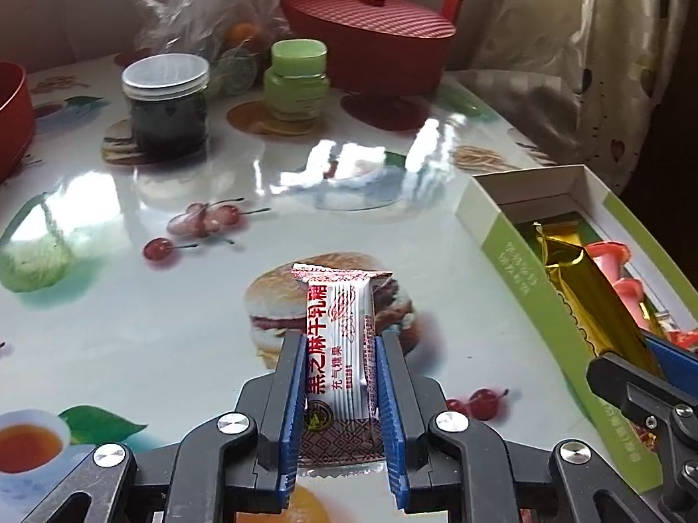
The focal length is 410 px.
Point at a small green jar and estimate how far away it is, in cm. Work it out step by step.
Position in the image: (297, 84)
Endpoints: (263, 80), (328, 80)
Size in pixels = 328 - 263 = 65 px
Physical size ≈ 5.7 cm
Distance from the camera = focal length × physical size / size in pixels = 410 × 5.7 / 65 = 36.0 cm
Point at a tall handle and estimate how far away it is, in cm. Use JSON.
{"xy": [451, 3], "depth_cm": 44.9}
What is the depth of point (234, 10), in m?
0.342
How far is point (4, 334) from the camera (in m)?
0.171
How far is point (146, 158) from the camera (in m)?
0.290
